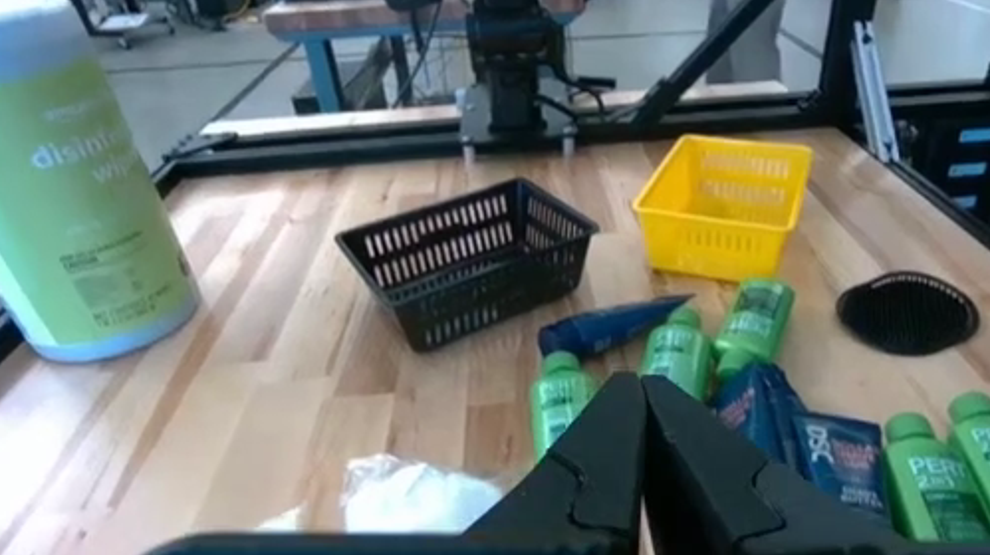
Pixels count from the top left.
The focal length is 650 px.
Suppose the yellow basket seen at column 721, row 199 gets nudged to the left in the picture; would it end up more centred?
Yes.

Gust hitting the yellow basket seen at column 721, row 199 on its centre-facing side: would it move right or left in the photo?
Right.

